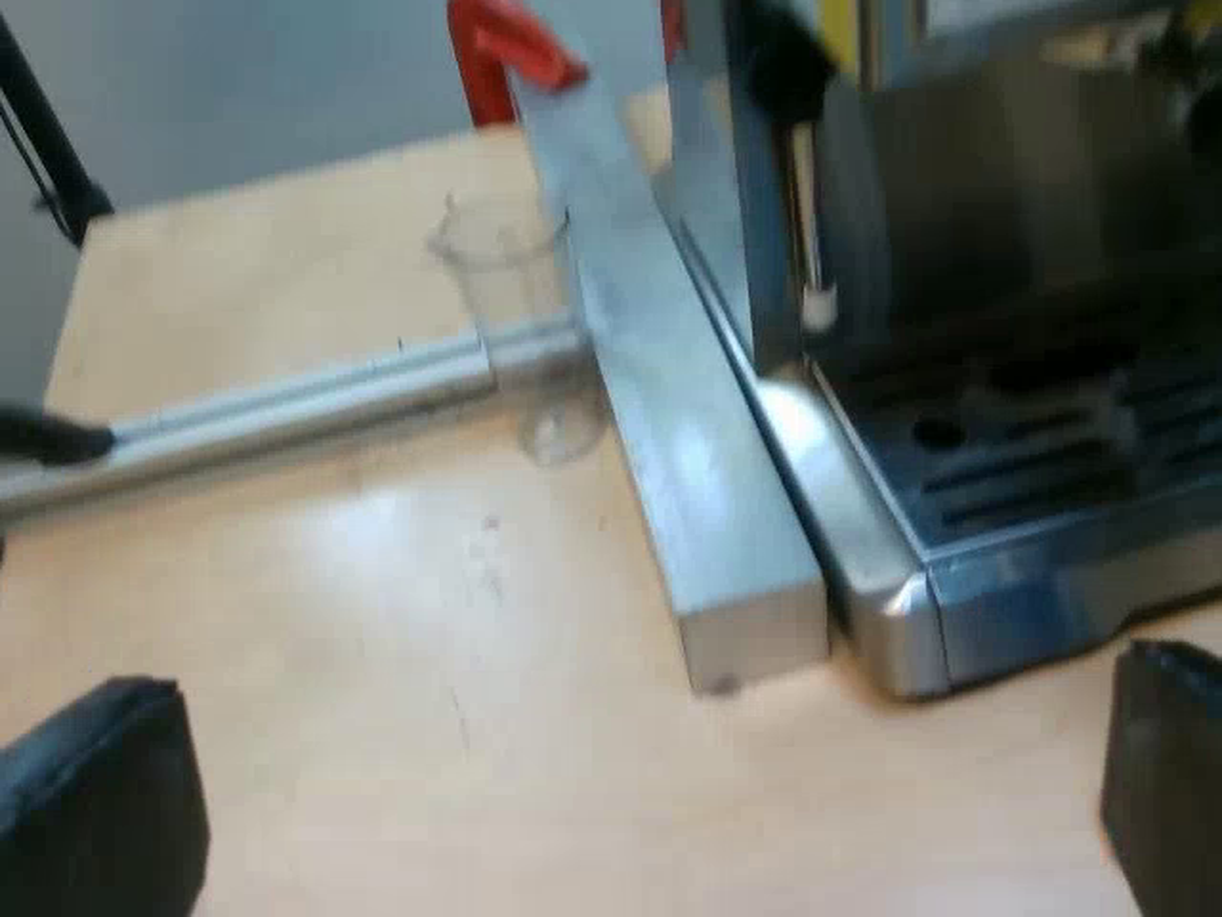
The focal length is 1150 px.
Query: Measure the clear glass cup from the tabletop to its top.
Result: About 0.111 meters.
